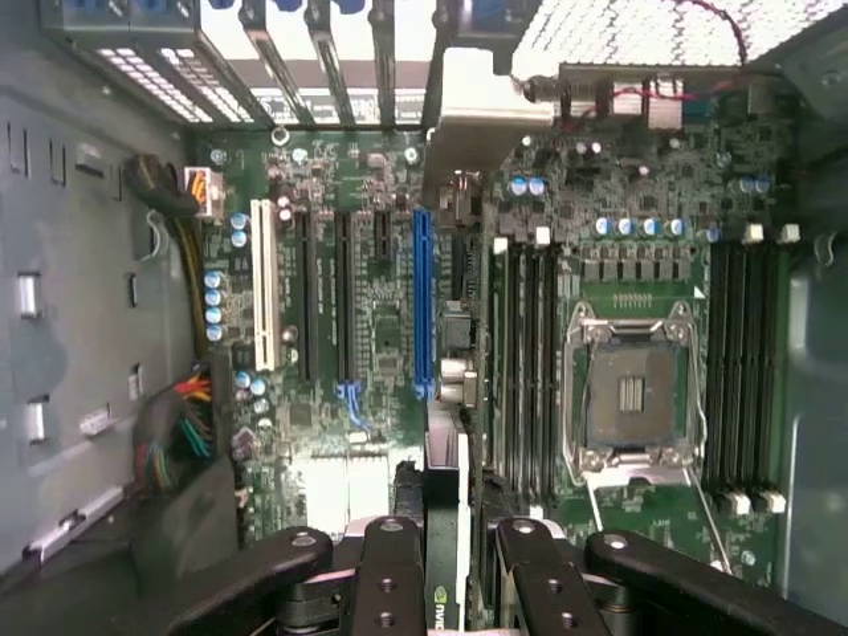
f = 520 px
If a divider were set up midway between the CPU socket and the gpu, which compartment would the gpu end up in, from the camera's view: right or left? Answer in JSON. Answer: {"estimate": "left"}
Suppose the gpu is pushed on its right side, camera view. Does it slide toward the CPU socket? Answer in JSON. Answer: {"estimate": "no"}
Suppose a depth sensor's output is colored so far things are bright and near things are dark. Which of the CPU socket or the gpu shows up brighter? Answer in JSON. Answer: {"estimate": "the CPU socket"}
